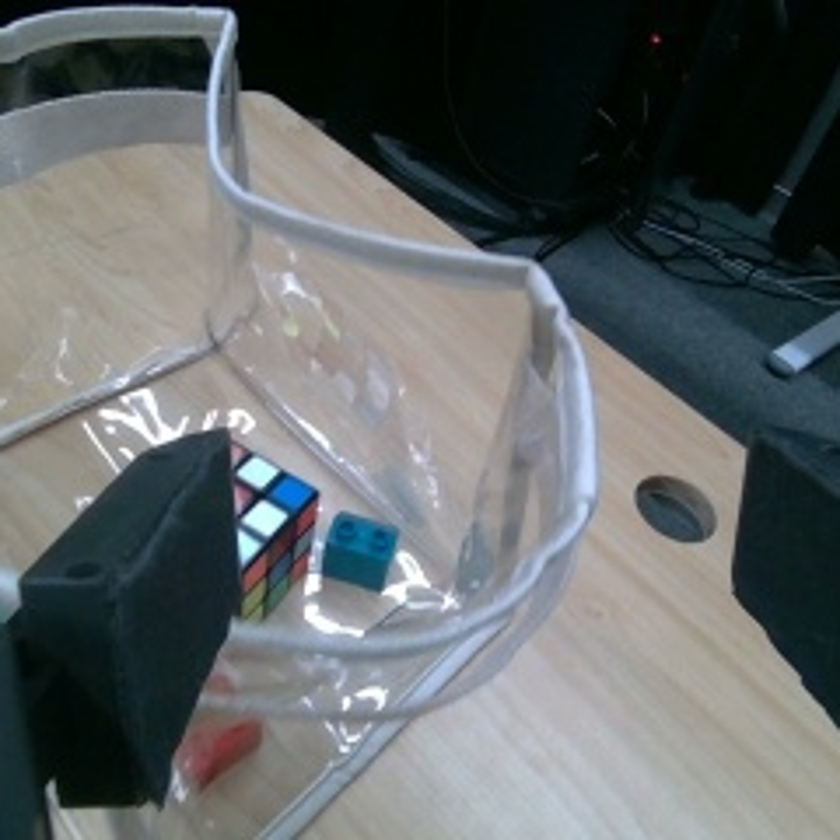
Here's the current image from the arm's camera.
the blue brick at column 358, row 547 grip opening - 3.2 cm.
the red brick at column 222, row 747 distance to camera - 29.5 cm.
